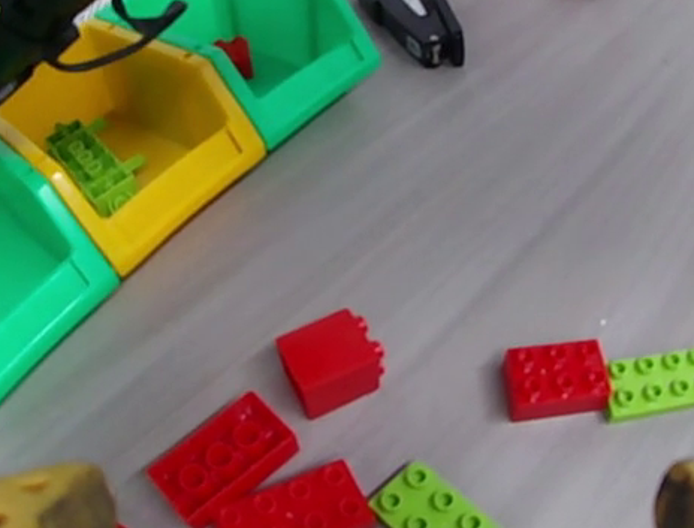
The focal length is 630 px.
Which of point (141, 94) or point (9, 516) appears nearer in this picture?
point (9, 516)

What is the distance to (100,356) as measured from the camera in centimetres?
32.3

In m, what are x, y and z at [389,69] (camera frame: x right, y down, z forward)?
(0.033, -0.152, 0.474)

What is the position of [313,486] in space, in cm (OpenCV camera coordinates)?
(-1.5, 9.6, 25.6)

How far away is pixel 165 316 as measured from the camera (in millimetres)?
339

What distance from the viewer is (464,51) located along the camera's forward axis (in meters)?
0.458

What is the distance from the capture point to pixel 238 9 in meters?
0.476

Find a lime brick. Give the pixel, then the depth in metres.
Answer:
(658,383), 0.277 metres

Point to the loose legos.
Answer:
[298, 512]

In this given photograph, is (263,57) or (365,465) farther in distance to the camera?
(263,57)

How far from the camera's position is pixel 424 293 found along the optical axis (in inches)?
13.34

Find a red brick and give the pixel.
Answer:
(557, 379)

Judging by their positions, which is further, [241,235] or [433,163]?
[433,163]

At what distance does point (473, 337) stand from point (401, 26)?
278 millimetres

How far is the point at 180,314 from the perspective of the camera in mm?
339

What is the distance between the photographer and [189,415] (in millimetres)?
300

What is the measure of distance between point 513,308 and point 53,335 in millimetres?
246

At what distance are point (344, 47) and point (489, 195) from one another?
14.7 centimetres

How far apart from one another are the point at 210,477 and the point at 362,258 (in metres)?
0.156

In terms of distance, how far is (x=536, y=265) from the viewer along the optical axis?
1.136 ft
